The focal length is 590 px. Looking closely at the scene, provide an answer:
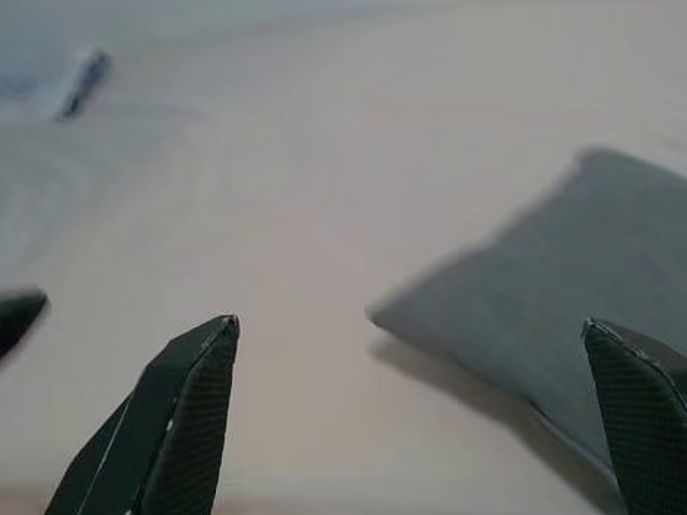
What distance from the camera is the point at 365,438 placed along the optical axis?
0.401 metres

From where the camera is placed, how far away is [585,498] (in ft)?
1.140

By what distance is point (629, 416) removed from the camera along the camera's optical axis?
0.310 feet

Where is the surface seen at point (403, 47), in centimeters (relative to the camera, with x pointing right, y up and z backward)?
(8.2, 28.9, -80.5)

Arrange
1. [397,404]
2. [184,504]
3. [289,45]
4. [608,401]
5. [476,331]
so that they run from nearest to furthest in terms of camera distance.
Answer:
[184,504]
[608,401]
[476,331]
[397,404]
[289,45]

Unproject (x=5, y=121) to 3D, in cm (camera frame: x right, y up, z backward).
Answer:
(-54.7, 22.0, -96.9)

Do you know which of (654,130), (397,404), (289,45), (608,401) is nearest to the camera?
(608,401)

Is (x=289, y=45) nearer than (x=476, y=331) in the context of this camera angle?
No

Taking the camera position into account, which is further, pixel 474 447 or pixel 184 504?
pixel 474 447

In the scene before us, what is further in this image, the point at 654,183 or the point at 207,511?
the point at 654,183

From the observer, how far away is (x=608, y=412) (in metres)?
0.103

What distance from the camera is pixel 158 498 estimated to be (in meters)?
0.073

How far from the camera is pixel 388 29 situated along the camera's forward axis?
0.846 metres

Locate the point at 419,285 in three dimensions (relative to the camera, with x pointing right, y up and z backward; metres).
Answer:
(0.050, -0.018, -0.390)

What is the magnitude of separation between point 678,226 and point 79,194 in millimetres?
683

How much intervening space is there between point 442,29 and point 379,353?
551 mm

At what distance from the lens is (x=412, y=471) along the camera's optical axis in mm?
379

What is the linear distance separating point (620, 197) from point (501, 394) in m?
0.155

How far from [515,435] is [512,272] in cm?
10.7

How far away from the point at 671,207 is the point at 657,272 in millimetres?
56

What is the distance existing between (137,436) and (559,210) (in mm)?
372

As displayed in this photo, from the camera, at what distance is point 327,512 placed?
37.9 cm

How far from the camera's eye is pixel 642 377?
0.089m
